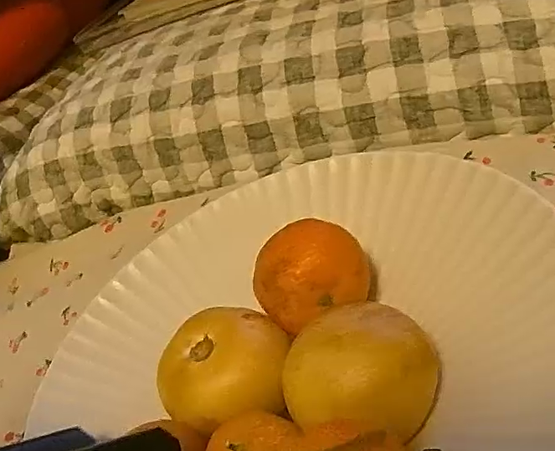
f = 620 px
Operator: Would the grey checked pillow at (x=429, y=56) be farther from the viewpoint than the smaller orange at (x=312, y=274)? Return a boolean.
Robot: true
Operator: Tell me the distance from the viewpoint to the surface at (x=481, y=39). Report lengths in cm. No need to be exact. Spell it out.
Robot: thirty centimetres
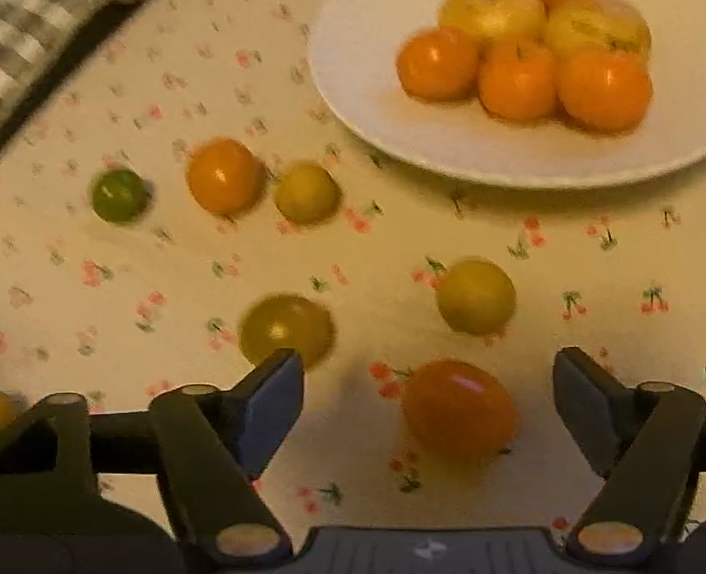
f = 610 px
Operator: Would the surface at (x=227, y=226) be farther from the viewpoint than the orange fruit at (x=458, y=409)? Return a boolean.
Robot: true
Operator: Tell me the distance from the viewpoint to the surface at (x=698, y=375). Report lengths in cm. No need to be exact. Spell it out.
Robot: nineteen centimetres
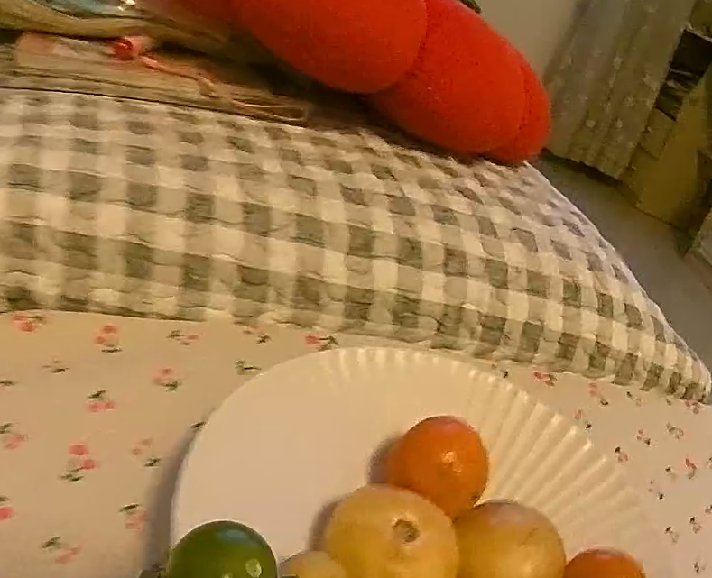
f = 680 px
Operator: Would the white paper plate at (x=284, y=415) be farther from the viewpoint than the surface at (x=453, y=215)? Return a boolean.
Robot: false
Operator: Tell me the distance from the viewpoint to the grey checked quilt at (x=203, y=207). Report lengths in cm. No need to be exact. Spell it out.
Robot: thirty-four centimetres
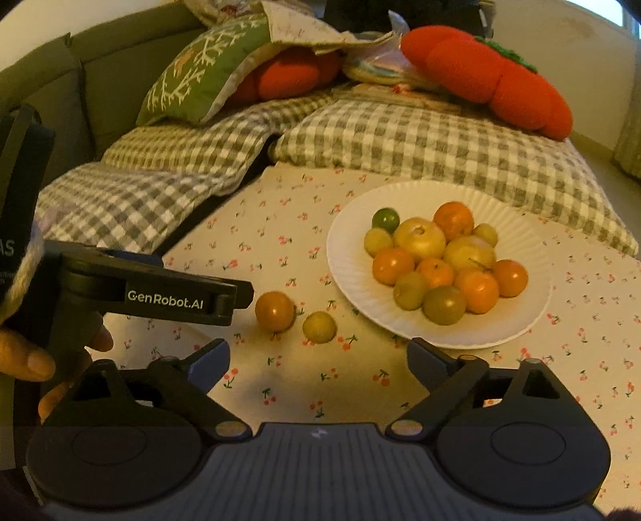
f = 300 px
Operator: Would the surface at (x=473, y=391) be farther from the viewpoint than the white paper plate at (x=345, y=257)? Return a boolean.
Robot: false
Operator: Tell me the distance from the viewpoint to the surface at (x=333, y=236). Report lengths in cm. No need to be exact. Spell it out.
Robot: twenty-seven centimetres
